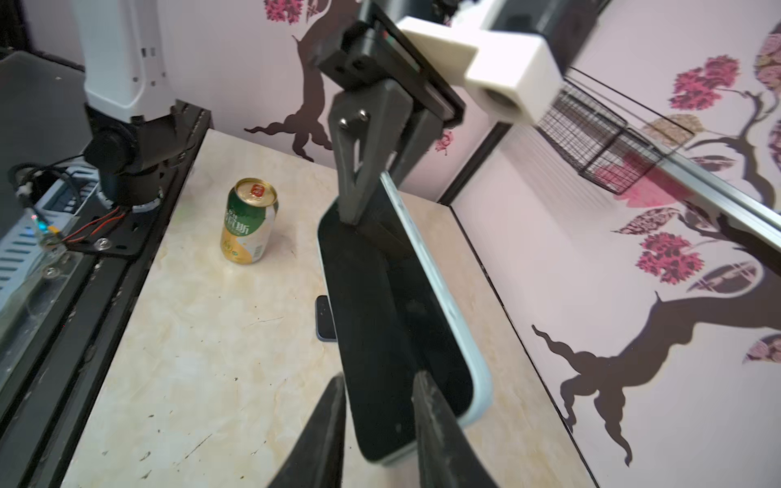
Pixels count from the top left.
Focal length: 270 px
1. On which side, left or right, of the fingers is the phone at column 402, row 331?
Right
2. what's the forward distance to the phone at column 402, row 331 from the fingertips along the tool axis
Around 3.2 centimetres
